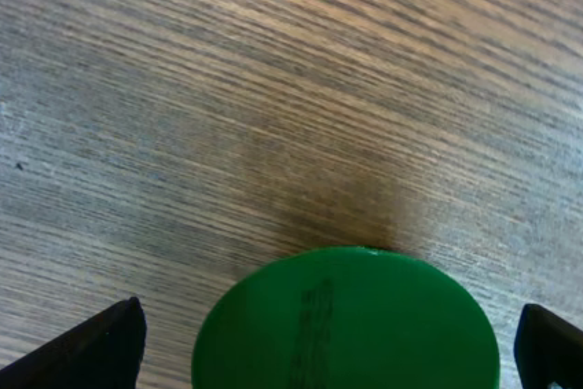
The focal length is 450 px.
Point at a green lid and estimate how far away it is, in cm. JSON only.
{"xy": [348, 331], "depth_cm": 9.6}
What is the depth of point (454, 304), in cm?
10.5
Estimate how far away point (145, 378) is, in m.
0.148
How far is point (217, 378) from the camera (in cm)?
8.6
